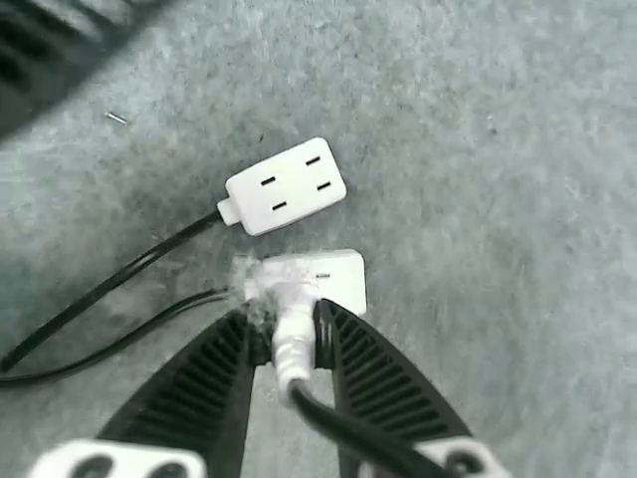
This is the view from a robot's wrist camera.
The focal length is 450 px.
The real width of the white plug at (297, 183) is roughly 3.0 centimetres.
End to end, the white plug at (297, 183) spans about 5.7 centimetres.
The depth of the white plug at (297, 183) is 20.2 centimetres.
